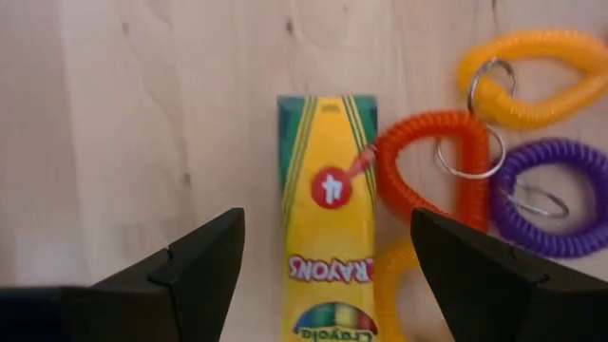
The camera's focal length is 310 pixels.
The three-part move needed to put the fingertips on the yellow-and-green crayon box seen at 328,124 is 2 mm left, 33 mm up and 9 mm forward.
